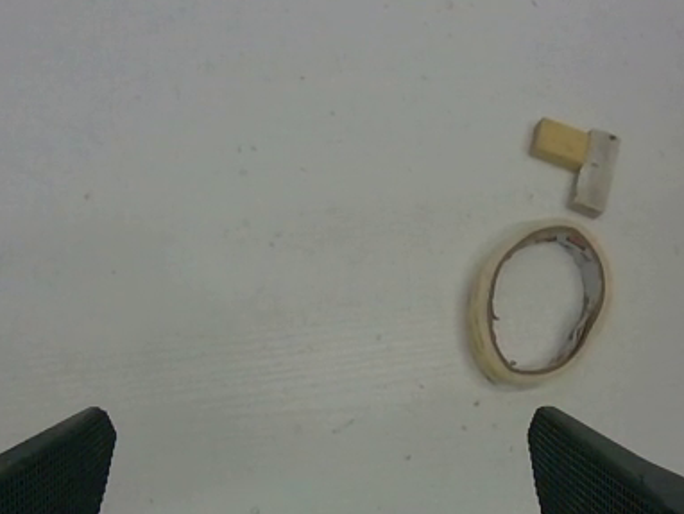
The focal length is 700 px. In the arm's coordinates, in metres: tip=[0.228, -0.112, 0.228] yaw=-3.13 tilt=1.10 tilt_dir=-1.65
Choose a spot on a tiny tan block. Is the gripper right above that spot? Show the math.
Tiny tan block: pixel (559, 140)
Spot straight below the gripper: (254, 494)
Error right in the picture ≈ 0.176 m
Error up in the picture ≈ 0.212 m
Picture right, in the arm's axes = (cos(yaw), sin(yaw)) = (cos(-3.13), sin(-3.13)) = (-1.000, -0.012)
Picture up, in the arm's axes = (-sin(yaw), cos(yaw)) = (0.012, -1.000)
Move = error right · picture right + error up · picture up = 0.176 · (-1.000, -0.012) + 0.212 · (0.012, -1.000) = (-0.173, -0.214) m
Goal = tip + move = (0.228, -0.112) + (-0.173, -0.214) = (0.055, -0.326) m
Length of the move = √((-0.173)² + (-0.214)²) = 0.275 m
Lined up (within 0.02 m)? 0.275 ≥ 0.02, so no
